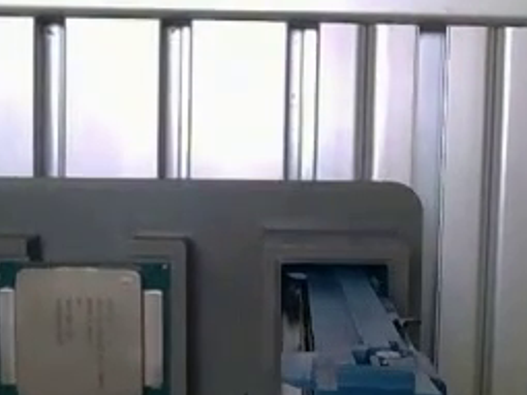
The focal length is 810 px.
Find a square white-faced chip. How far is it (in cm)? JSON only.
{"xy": [77, 315], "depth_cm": 23.6}
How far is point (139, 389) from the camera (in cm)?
23.9
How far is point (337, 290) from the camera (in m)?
0.191
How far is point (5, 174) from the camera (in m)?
0.254
